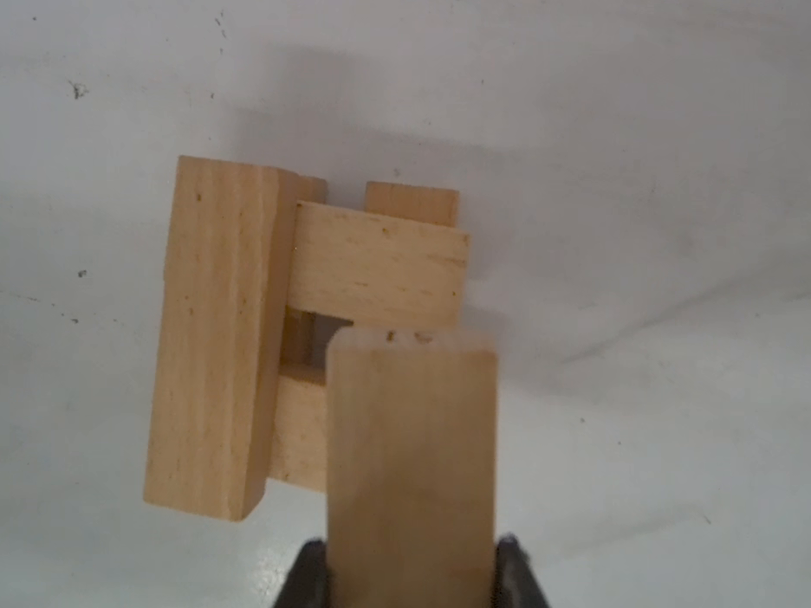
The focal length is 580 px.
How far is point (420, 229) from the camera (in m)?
0.14
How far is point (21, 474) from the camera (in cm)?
18.5
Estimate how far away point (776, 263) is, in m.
0.15
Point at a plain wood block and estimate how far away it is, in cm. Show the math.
Pixel: (409, 453)
Edges: (326, 556), (494, 558)
Size in pixels = sqrt((494 - 326)^2 + (558 - 556)^2) = 168 px
True size: about 2.4 cm
Distance from the camera = focal length * true size / size in pixels = 580 * 2.4 / 168 = 8.3 cm
